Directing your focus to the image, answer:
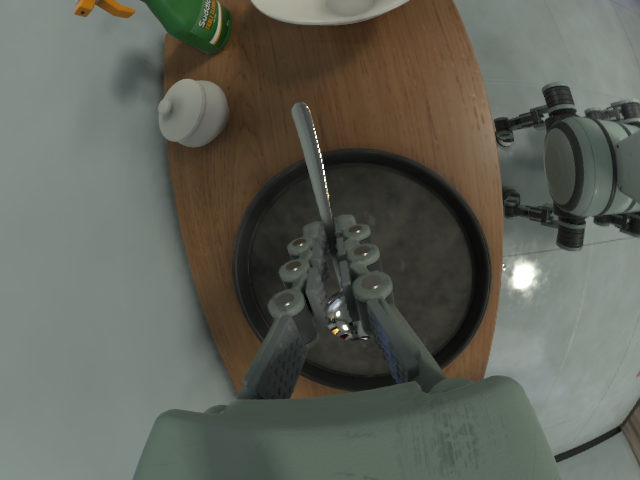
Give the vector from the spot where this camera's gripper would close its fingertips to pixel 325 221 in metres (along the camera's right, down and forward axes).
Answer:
(-0.004, -0.016, 0.008)

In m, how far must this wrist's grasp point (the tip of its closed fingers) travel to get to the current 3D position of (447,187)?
0.15

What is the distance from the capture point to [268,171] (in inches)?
11.62

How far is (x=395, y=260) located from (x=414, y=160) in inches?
4.42

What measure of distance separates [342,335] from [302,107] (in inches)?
6.66

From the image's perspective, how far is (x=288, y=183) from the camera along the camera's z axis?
28.4cm

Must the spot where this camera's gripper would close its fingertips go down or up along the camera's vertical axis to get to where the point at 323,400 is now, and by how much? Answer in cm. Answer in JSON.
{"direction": "down", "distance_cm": 2.9}

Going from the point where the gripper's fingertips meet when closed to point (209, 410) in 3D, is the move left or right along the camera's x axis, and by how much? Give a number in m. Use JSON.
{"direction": "left", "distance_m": 0.039}

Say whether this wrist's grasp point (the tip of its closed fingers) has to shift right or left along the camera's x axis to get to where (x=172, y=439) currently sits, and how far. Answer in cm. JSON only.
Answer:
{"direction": "left", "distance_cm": 3.9}

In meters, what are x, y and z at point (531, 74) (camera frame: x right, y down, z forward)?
(0.983, -0.769, 0.686)

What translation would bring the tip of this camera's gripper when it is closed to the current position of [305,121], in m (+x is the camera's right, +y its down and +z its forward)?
(-0.016, -0.078, -0.004)

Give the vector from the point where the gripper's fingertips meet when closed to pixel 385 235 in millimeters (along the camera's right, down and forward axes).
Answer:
(65, -9, 121)

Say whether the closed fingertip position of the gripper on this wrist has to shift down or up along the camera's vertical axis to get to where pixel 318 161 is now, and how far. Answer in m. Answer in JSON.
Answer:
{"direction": "up", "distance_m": 0.053}

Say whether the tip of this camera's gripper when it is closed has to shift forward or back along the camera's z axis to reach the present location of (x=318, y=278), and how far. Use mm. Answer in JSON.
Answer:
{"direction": "back", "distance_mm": 42}

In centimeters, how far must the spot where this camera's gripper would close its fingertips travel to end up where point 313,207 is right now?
14.3

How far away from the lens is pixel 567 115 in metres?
0.34

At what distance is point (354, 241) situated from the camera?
0.414 feet

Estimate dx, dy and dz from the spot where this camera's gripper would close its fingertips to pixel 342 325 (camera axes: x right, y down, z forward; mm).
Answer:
(11, 65, 45)

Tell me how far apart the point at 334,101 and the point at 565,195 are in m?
0.58

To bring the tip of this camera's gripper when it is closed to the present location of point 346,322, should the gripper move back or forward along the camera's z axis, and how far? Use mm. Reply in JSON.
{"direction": "forward", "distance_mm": 45}
